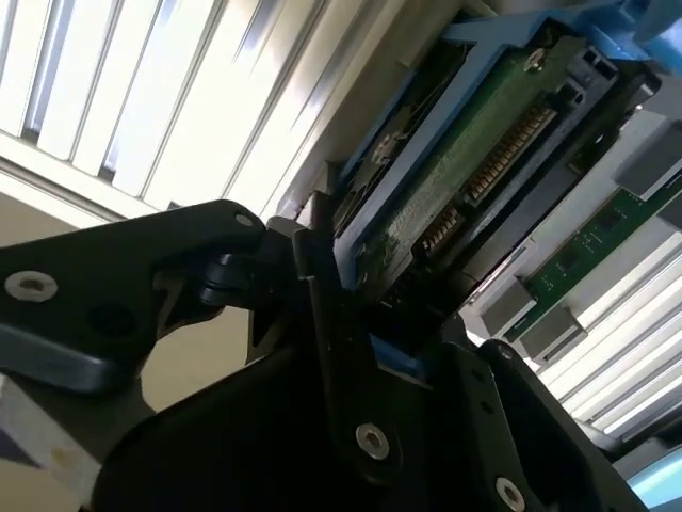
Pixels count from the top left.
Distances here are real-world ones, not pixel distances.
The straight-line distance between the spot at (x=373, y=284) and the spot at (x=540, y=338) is 0.203 metres.
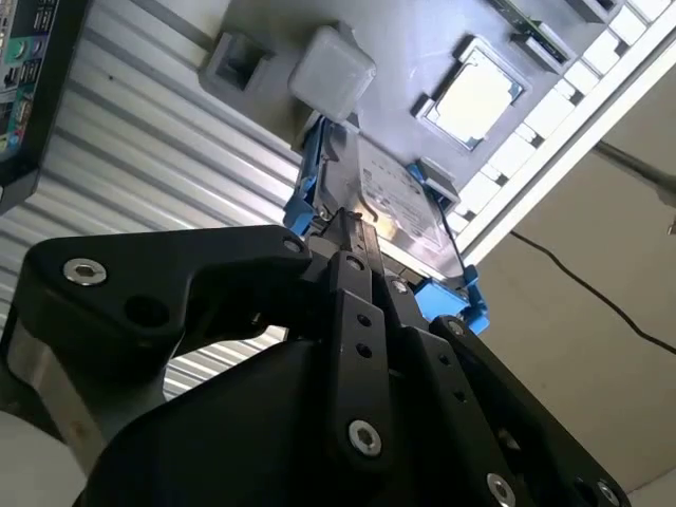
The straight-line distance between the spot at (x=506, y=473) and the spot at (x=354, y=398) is 0.029 metres.
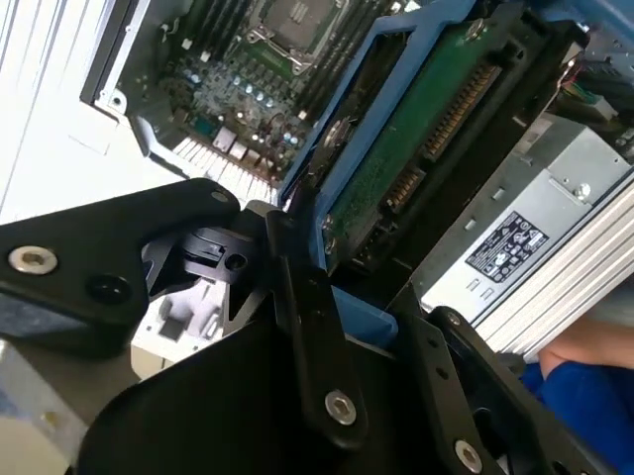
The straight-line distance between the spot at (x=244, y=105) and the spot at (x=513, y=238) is 0.314 metres.
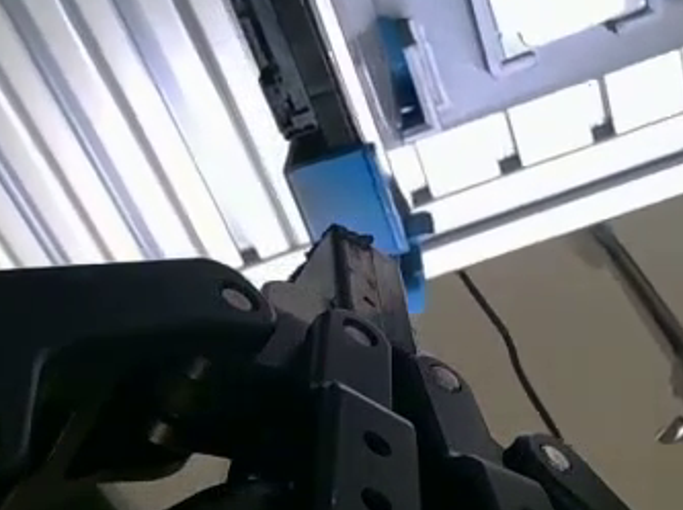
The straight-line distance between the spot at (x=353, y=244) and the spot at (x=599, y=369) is 1.331 metres.
